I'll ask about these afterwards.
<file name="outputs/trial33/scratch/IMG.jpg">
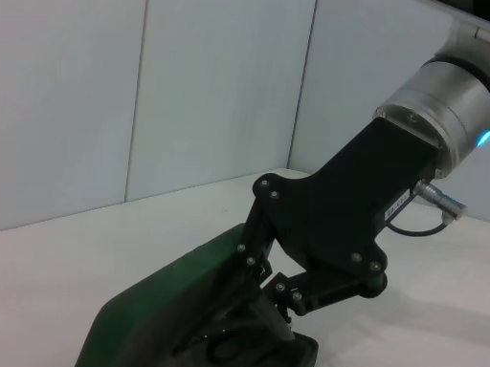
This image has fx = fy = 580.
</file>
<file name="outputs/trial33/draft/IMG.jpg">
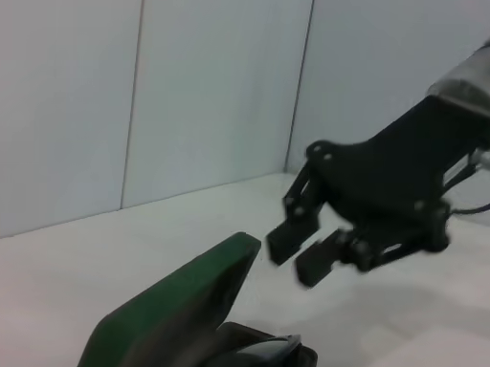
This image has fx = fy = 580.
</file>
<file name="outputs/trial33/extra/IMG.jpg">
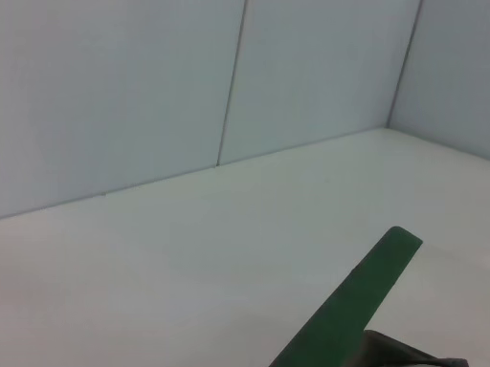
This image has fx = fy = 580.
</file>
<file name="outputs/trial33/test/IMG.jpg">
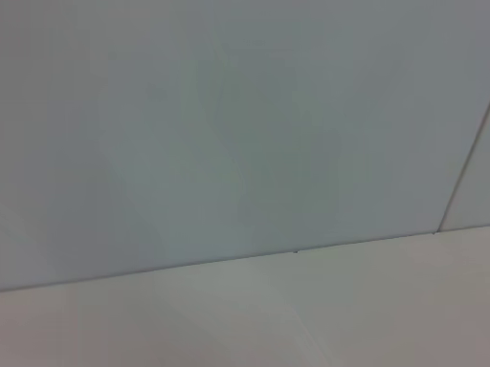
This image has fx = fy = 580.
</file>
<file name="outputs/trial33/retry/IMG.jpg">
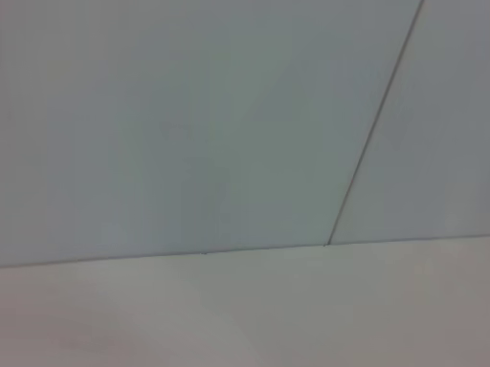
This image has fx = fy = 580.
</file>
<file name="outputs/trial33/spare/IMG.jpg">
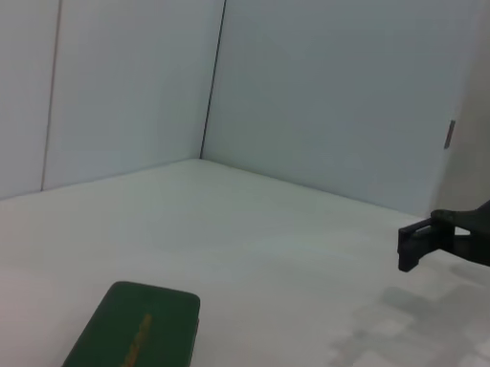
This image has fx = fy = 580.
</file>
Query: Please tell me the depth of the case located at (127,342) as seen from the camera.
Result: ~0.365 meters
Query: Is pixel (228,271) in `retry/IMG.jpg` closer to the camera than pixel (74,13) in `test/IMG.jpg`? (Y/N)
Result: N
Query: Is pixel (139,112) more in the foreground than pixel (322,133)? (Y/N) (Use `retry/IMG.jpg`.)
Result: Y
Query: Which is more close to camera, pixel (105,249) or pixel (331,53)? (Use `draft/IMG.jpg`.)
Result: pixel (105,249)
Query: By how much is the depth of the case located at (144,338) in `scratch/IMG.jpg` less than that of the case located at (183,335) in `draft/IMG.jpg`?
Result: 0.048 meters
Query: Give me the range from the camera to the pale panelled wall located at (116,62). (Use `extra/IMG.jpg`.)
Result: ~0.411 meters
